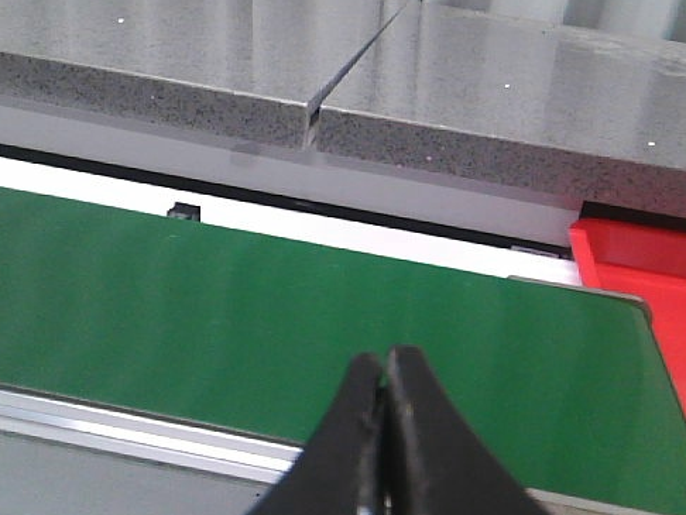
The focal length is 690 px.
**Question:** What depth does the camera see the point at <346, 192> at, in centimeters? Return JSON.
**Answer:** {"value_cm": 57.4}

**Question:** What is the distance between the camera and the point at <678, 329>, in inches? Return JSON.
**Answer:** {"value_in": 19.0}

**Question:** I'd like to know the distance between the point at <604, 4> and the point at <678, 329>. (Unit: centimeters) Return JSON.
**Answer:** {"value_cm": 77.3}

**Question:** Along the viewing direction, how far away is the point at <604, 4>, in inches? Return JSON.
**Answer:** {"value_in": 42.5}

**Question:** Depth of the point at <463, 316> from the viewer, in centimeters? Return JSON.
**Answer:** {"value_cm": 34.5}

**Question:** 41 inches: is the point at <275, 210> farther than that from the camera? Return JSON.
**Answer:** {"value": false}

